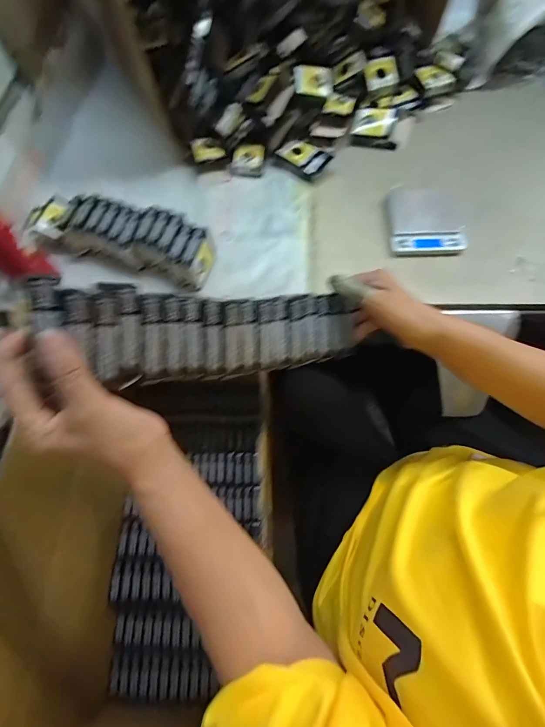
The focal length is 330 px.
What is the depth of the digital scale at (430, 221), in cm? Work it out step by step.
Edge pixels: (385, 221), (462, 221)
Physical size ≈ 11.9 cm
Apparent size = 462 - 385 = 77 px
Distance from the camera = focal length * physical size / apparent size = 330 * 11.9 / 77 = 51.0 cm
